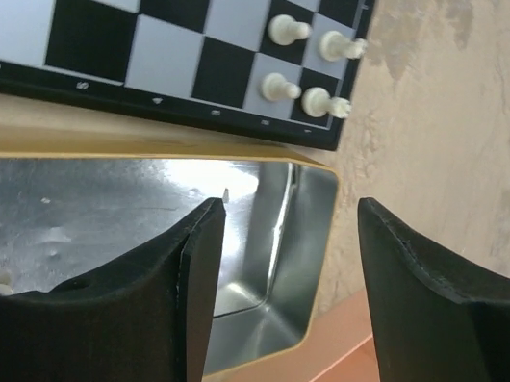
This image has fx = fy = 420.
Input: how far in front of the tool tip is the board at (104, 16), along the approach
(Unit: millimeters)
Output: 77 mm
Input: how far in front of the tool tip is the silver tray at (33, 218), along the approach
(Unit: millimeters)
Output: 18 mm
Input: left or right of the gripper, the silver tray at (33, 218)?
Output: Left
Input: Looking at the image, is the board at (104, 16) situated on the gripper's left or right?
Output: Left
